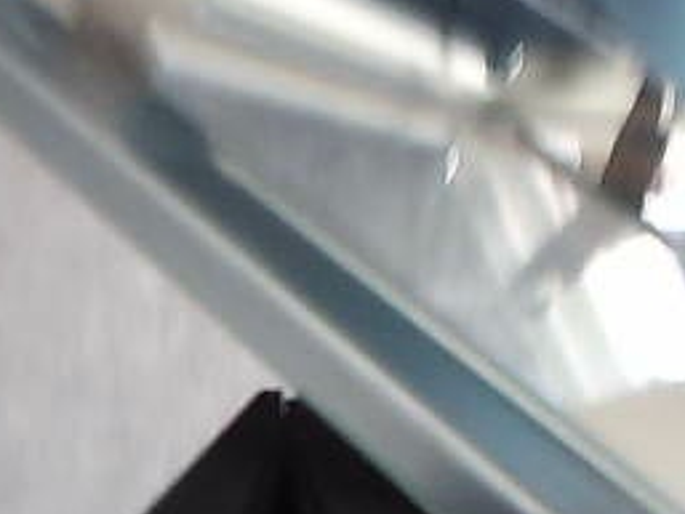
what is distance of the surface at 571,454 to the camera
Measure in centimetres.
Seen from the camera, the surface at 571,454 lies at a depth of 11.9 cm.
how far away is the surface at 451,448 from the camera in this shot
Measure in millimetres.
From where the picture was taken, the surface at 451,448 is about 100 mm away.
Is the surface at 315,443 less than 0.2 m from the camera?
yes
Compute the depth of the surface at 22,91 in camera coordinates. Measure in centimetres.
The camera is separated from the surface at 22,91 by 11.8 cm.
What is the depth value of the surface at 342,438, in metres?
The surface at 342,438 lies at roughly 0.115 m from the camera.
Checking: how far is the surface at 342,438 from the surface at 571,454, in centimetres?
Measured point to point, the surface at 342,438 and the surface at 571,454 are 2.2 cm apart.
